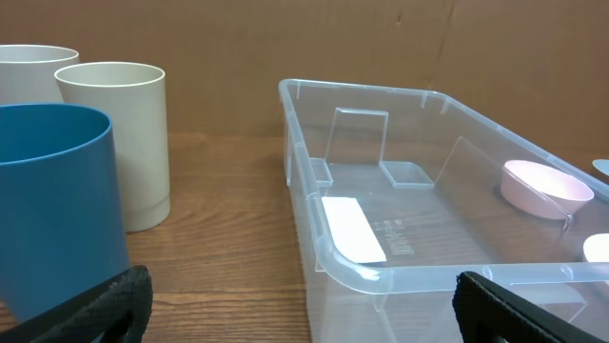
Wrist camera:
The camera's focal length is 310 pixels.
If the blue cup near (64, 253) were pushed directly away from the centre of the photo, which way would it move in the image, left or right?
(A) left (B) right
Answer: (A)
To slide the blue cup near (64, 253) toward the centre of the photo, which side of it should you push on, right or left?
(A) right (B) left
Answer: (B)
